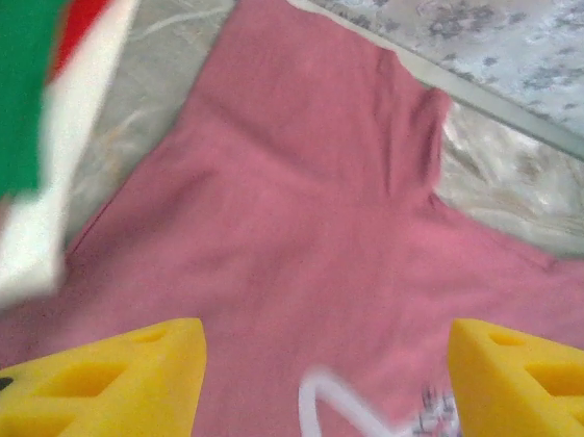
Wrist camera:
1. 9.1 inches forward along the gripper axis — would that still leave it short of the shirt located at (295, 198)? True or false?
false
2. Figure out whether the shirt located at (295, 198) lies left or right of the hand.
Relative to the gripper, the shirt located at (295, 198) is on the left.
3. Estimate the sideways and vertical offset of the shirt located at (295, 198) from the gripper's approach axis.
The in-plane displacement from the gripper axis to the shirt located at (295, 198) amounts to 0.7 inches left and 1.6 inches down.
